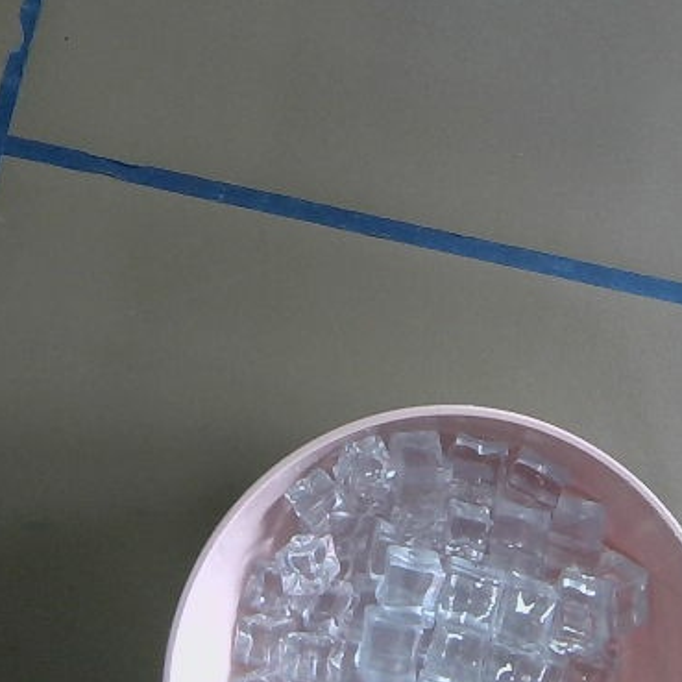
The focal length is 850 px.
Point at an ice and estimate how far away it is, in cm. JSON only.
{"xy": [307, 564], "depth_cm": 35.0}
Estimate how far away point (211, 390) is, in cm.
40.7
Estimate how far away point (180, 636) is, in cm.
30.5
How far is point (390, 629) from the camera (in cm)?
34.3
